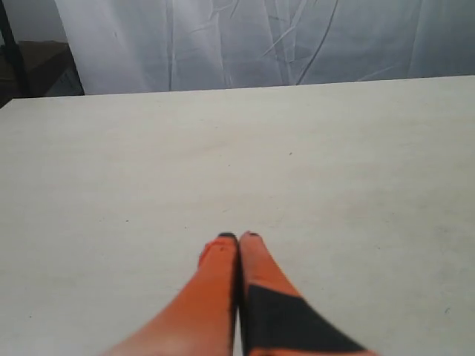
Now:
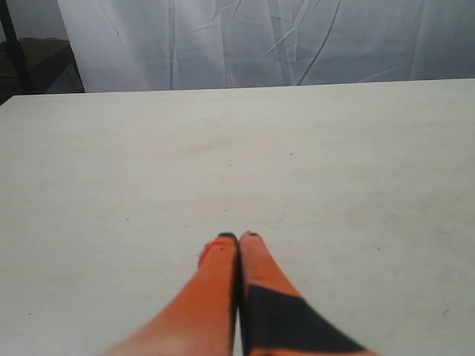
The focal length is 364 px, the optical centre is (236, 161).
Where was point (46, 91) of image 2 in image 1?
[45, 94]
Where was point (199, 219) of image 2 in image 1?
[198, 220]
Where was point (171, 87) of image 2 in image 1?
[170, 88]
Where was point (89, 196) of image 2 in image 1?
[88, 198]
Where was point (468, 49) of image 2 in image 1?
[467, 46]
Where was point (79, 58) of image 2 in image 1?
[77, 61]
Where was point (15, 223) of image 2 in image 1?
[15, 227]
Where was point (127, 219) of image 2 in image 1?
[126, 221]
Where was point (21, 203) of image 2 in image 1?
[20, 206]
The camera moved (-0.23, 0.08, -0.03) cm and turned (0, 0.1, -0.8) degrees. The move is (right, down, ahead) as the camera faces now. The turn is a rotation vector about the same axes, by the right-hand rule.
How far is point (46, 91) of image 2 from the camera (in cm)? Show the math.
Match in image 1: (45, 94)
Lens distortion: small
Corrected for the turn = (45, 94) rotated by (0, -0.1, 0.8) degrees = (45, 91)
Disparity in x = 45 - 46 = -1 px, too small to triangulate
Depth by eye ≈ 85.3 cm
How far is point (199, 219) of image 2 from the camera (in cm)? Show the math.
Match in image 1: (198, 220)
Lens distortion: small
Corrected for the turn = (198, 220) rotated by (0, -0.1, 0.8) degrees = (197, 219)
Disparity in x = 197 - 199 = -2 px, too small to triangulate
Depth by eye ≈ 38.7 cm
